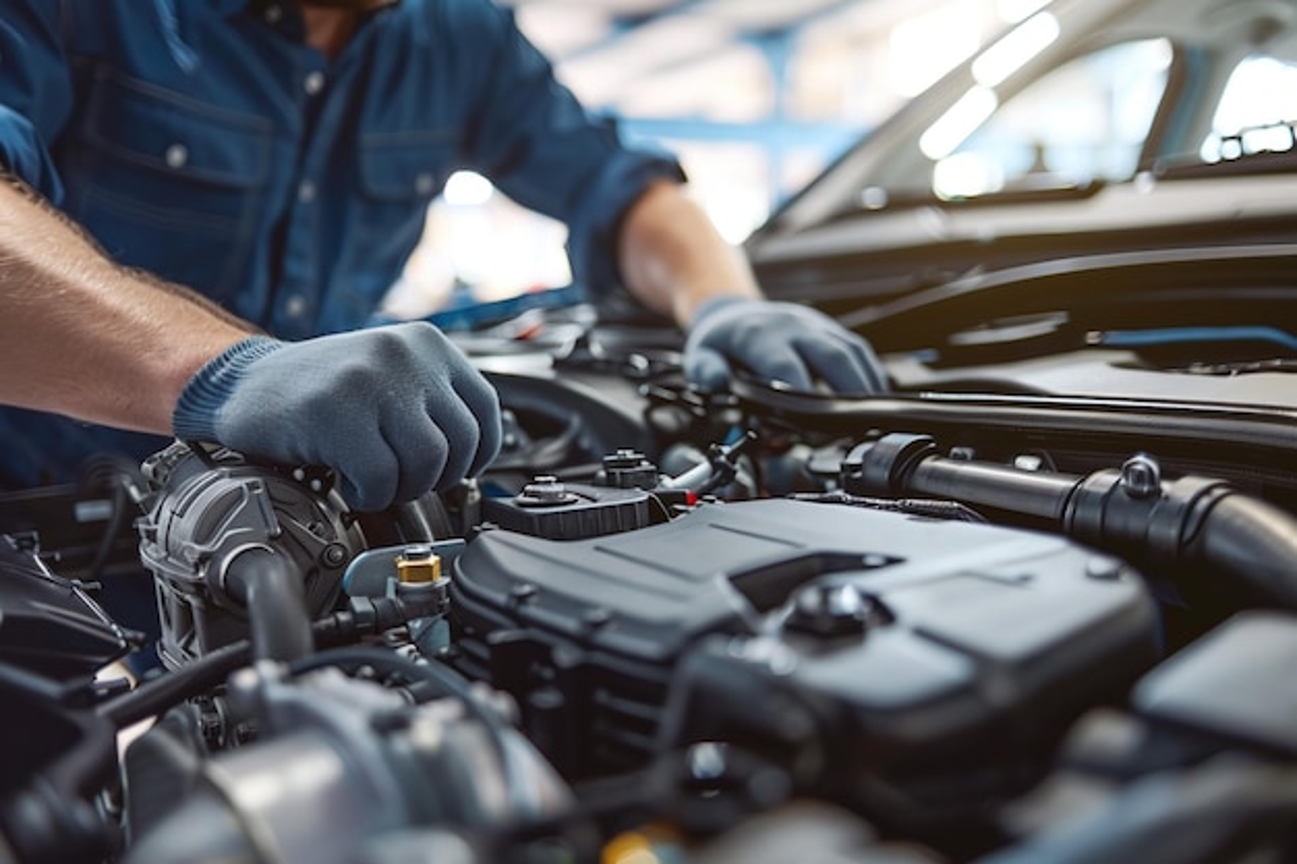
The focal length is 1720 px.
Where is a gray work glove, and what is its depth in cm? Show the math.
Position in the image: (351, 411)
Endpoints: (181, 394), (496, 423)
Size in the image = √((496 − 181)² + (423 − 394)²) = 316 px
Physical size ≈ 15.8 cm
Depth = focal length × physical size ÷ size in the image = 1720 × 15.8 ÷ 316 = 86.0 cm
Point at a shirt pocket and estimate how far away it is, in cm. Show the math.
Position in the image: (170, 181)
Endpoints: (88, 100), (249, 260)
Size in the image = √((249 − 88)² + (260 − 100)²) = 227 px
Physical size ≈ 17.2 cm
Depth = focal length × physical size ÷ size in the image = 1720 × 17.2 ÷ 227 = 130.3 cm
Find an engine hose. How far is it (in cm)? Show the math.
Position in the image: (270, 606)
Endpoints: (245, 550), (295, 659)
Size in the image = √((295 − 245)² + (659 − 550)²) = 120 px
Physical size ≈ 5.2 cm
Depth = focal length × physical size ÷ size in the image = 1720 × 5.2 ÷ 120 = 74.5 cm
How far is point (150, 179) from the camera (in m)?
1.289
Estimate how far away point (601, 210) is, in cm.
156.1
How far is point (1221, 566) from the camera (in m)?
0.733
